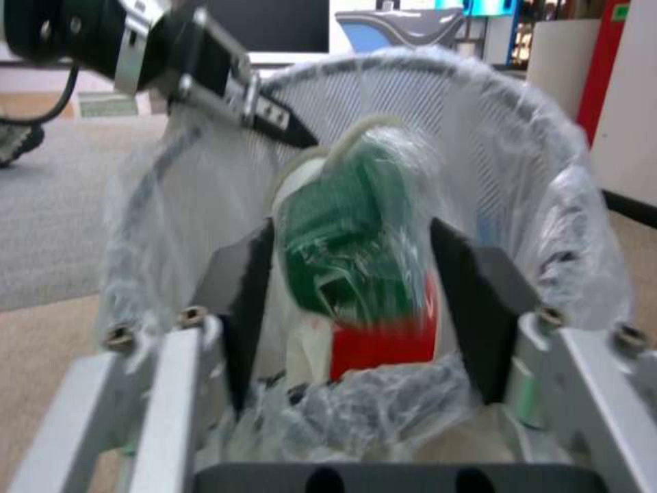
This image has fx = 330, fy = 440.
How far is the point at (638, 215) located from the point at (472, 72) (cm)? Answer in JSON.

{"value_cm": 126.2}

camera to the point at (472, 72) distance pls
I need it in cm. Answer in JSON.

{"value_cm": 22.8}

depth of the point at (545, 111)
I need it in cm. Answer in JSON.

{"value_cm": 19.6}

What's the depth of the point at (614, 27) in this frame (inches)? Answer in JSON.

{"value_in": 47.9}

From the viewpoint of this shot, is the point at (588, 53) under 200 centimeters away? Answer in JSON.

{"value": true}

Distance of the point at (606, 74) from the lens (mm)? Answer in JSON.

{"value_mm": 1247}

